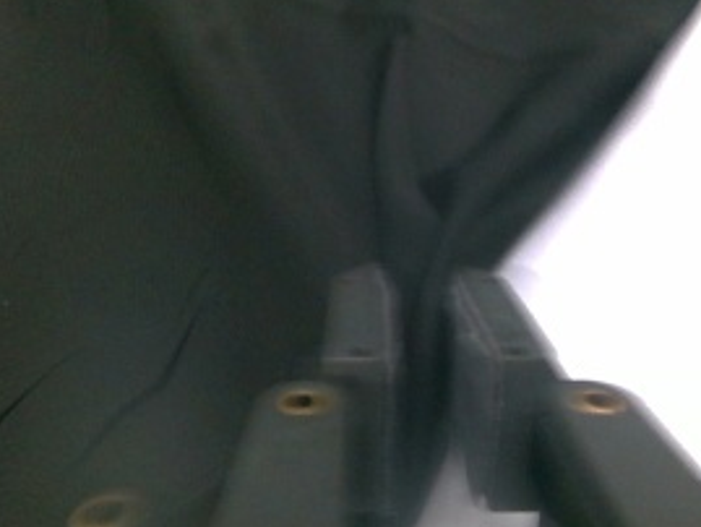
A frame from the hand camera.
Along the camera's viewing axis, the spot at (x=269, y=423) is 66 mm out.
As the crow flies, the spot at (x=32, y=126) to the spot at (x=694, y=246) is 190 mm.
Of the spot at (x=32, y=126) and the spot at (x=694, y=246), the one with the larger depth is the spot at (x=32, y=126).
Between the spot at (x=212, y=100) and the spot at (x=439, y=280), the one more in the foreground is the spot at (x=439, y=280).
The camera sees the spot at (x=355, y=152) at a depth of 151 mm.
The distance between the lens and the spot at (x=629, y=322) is 136 mm.
